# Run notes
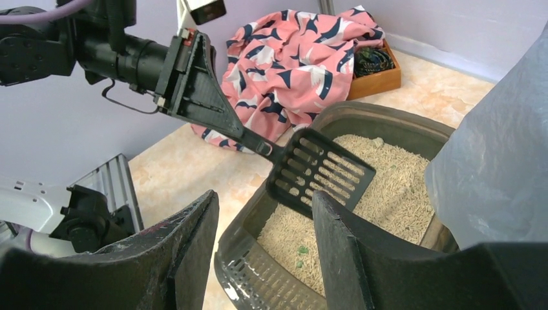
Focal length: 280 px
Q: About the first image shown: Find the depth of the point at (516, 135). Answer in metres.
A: 0.137 meters.
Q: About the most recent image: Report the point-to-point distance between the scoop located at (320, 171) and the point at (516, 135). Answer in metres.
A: 0.224 meters.
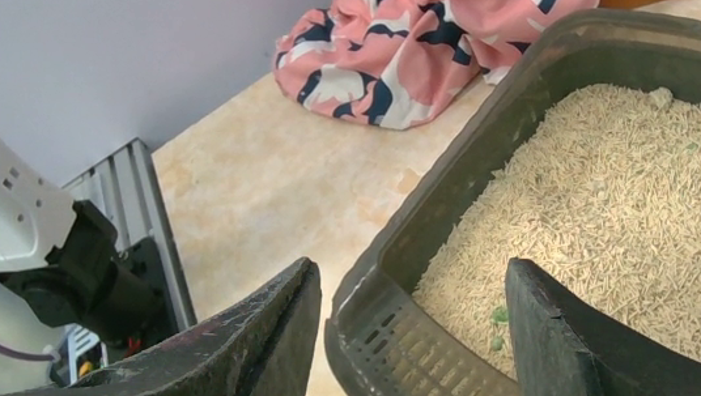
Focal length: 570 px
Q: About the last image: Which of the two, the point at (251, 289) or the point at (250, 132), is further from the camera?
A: The point at (250, 132).
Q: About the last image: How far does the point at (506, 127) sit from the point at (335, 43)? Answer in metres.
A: 0.293 meters.
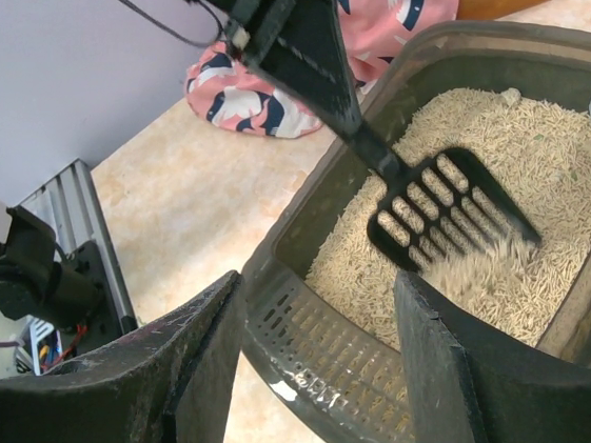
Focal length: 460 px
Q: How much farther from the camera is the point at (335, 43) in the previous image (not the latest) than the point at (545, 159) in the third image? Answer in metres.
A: 0.303 meters.
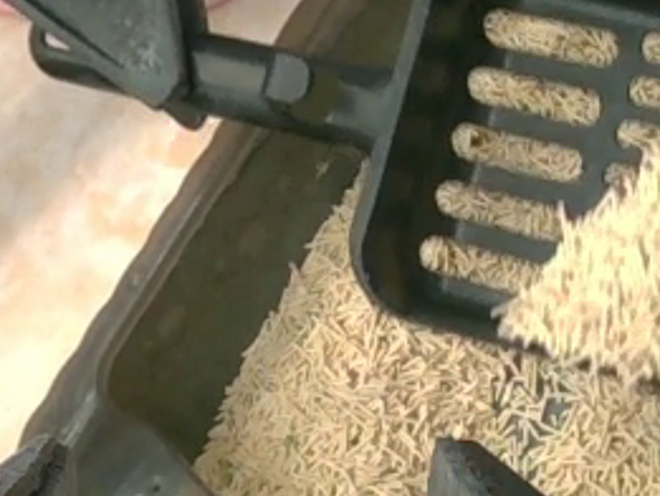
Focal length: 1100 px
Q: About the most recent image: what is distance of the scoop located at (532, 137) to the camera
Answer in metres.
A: 0.279 meters.
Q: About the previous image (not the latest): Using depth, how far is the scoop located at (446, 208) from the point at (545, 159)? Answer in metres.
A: 0.124 meters.
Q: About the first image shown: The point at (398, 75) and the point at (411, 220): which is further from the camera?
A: The point at (398, 75).
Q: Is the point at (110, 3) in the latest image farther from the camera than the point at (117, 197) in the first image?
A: No.
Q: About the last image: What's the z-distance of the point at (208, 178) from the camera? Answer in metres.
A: 0.364 meters.
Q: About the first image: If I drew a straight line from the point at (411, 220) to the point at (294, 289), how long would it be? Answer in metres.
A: 0.194 meters.
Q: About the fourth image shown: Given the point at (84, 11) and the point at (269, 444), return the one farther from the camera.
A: The point at (269, 444).
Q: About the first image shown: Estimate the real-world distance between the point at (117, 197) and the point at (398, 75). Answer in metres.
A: 0.674 meters.
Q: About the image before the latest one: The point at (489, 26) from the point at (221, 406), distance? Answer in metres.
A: 0.369 meters.
